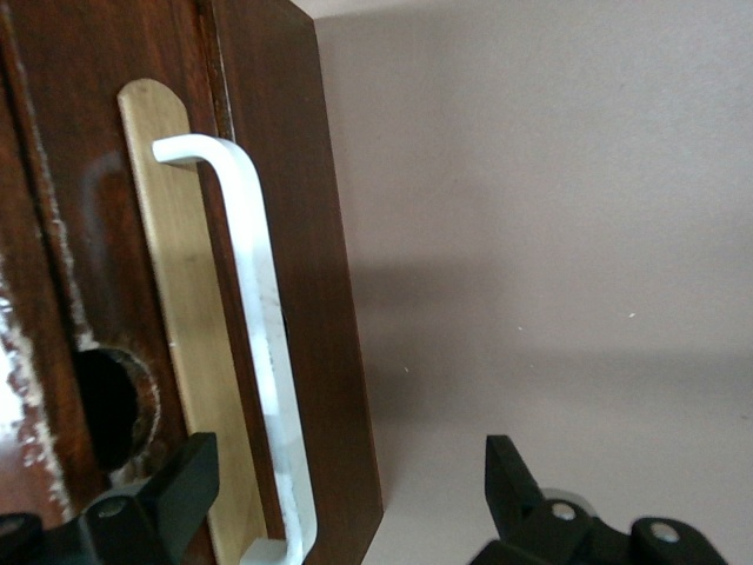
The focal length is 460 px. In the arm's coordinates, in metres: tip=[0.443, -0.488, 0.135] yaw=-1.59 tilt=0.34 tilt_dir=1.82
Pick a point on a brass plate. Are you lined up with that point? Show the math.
Brass plate: pixel (177, 294)
Going straight down, the gripper lands at: (436, 344)
Offset right in the picture ≈ -0.054 m
Offset up in the picture ≈ 0.062 m
Picture right, in the arm's axes = (cos(yaw), sin(yaw)) = (cos(-1.59), sin(-1.59)) = (-0.019, -1.000)
Picture up, in the arm's axes = (-sin(yaw), cos(yaw)) = (1.000, -0.019)
Move = offset right · picture right + offset up · picture up = -0.054 · (-0.019, -1.000) + 0.062 · (1.000, -0.019) = (0.063, 0.053) m
New position = tip + move = (0.443, -0.488) + (0.063, 0.053) = (0.506, -0.435) m
Distance to move = √(0.063² + 0.053²) = 0.082 m
Lined up (within 0.02 m)? 0.082 ≥ 0.02, so no
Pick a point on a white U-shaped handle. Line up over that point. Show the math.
White U-shaped handle: pixel (265, 341)
Going straight down, the gripper lands at: (436, 344)
Offset right in the picture ≈ -0.024 m
Offset up in the picture ≈ 0.047 m
Picture right, in the arm's axes = (cos(yaw), sin(yaw)) = (cos(-1.59), sin(-1.59)) = (-0.019, -1.000)
Picture up, in the arm's axes = (-sin(yaw), cos(yaw)) = (1.000, -0.019)
Move = offset right · picture right + offset up · picture up = -0.024 · (-0.019, -1.000) + 0.047 · (1.000, -0.019) = (0.047, 0.023) m
New position = tip + move = (0.443, -0.488) + (0.047, 0.023) = (0.490, -0.465) m
Distance to move = √(0.047² + 0.023²) = 0.052 m
Lined up to begin with (within 0.02 m)? 0.052 ≥ 0.02, so no
